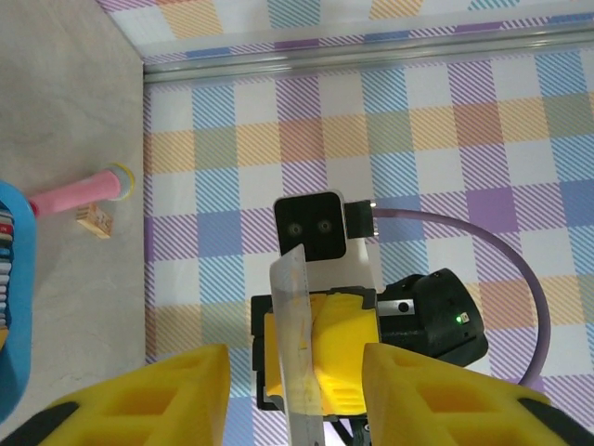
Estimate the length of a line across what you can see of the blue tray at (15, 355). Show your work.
True size ≈ 17.3 cm
Edge pixels: (18, 190), (18, 401)
Size in pixels = 401 - 190 = 211 px
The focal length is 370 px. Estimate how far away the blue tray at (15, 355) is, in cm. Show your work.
Distance from the camera = focal length × true size / size in pixels = 370 × 17.3 / 211 = 30.3 cm
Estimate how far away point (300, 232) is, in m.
0.223
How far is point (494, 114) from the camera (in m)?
0.733
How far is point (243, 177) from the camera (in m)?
0.735
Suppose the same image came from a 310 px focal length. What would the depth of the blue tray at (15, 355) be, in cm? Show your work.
Distance from the camera = focal length × true size / size in pixels = 310 × 17.3 / 211 = 25.4 cm
